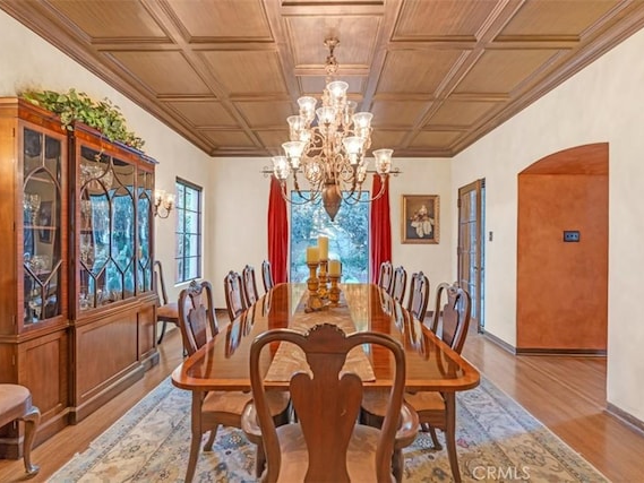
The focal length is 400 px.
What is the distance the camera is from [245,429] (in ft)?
5.40

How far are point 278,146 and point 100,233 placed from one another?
3517 mm

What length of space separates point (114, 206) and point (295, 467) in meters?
2.58

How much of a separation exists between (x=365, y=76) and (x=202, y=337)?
103 inches

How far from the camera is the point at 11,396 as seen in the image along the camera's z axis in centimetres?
203

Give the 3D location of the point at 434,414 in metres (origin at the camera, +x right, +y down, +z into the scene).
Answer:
(0.53, 0.82, 1.90)

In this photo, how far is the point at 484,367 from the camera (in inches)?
155

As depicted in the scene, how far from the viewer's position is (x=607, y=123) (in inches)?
117

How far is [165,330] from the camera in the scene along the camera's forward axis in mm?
4983

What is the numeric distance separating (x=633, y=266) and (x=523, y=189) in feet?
5.94

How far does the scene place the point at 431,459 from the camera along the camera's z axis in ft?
7.42

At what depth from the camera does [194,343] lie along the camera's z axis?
201 centimetres

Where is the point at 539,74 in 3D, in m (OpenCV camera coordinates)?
(1.90, -1.47, 3.50)

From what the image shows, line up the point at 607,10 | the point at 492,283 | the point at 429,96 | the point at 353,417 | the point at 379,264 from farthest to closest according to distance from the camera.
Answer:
the point at 379,264 → the point at 492,283 → the point at 429,96 → the point at 607,10 → the point at 353,417

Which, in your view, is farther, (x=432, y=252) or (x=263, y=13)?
(x=432, y=252)

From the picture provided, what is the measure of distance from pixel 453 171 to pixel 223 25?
15.4 feet

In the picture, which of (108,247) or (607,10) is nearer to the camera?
(607,10)

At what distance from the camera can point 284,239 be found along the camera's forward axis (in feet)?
21.3

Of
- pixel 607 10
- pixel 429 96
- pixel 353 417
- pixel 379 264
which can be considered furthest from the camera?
pixel 379 264

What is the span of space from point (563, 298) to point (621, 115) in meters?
2.24

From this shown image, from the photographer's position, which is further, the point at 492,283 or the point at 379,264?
the point at 379,264

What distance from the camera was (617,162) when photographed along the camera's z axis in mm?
2894

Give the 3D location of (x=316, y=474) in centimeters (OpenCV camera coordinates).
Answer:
(-2, 73, 125)
